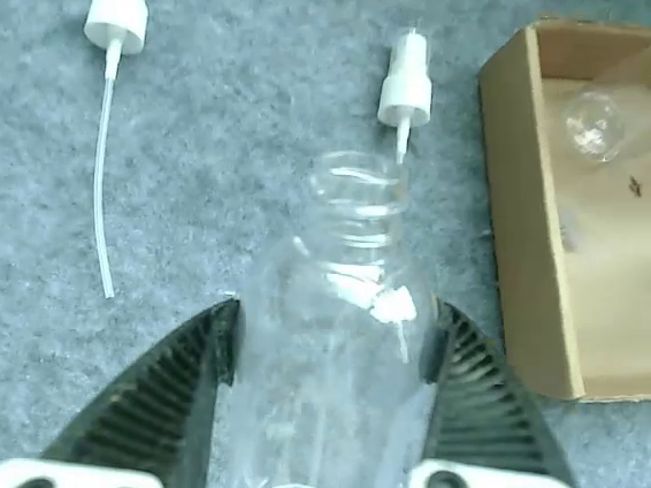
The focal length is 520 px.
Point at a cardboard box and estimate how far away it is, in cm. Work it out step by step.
Position in the image: (512, 173)
Edge pixels: (565, 18), (565, 399)
Apparent size = 399 - 18 = 381 px
Real size ~ 15.6 cm
Distance = focal length * real size / apparent size = 520 * 15.6 / 381 = 21.3 cm
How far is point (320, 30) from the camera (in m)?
0.244
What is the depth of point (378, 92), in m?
0.245
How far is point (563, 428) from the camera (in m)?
0.232
